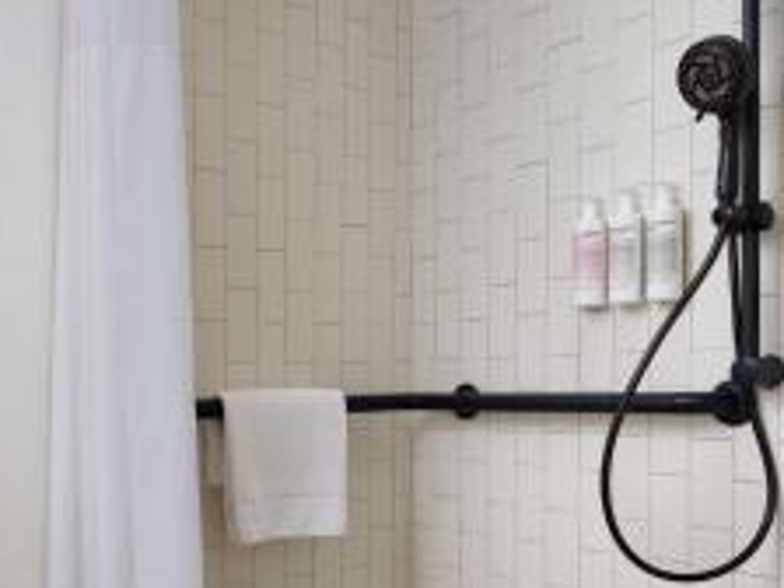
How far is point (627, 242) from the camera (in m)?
1.90
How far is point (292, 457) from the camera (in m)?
2.08
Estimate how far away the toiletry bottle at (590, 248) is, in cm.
196.9
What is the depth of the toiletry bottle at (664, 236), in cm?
184.1
